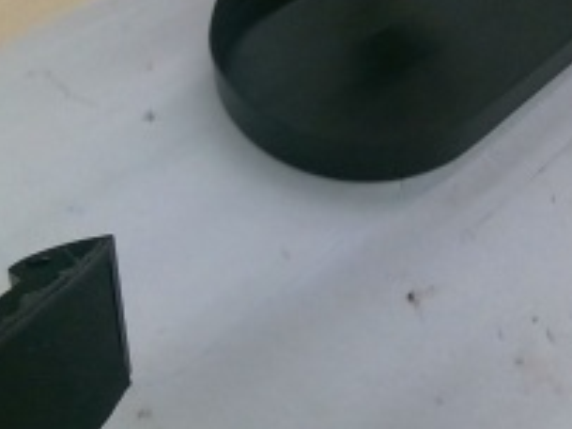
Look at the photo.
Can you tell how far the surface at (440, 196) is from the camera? 279 mm from the camera.
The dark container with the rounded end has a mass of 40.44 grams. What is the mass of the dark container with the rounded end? The dark container has a mass of 40.44 grams.
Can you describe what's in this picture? A dark, shallow container with a rounded end sits on a pale, speckled surface, with a dark angular piece at the lower left.
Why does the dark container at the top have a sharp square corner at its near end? It doesn't; that end is rounded.
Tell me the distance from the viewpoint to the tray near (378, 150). 264 mm, roughly.
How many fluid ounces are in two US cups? 16 fluid ounces
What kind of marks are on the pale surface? Small dark specks and smudges
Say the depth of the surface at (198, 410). About 233 mm.
